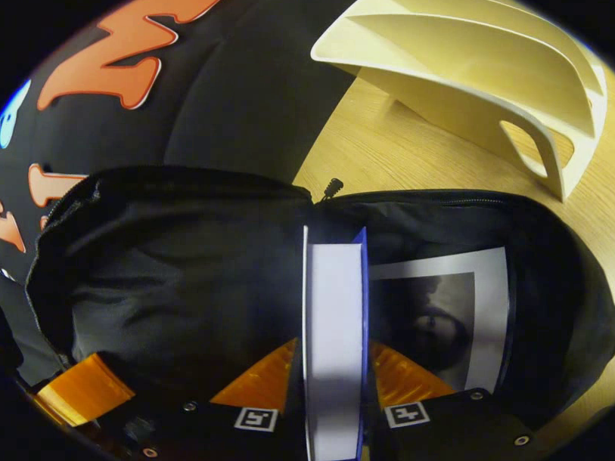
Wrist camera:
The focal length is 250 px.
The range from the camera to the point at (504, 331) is 12.3 centimetres.
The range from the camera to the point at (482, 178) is 19.7 centimetres.
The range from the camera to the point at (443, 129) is 24.1 centimetres.
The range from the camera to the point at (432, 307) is 18.5 centimetres.
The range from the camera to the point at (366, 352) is 11.0 centimetres.
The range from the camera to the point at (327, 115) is 48.3 centimetres.
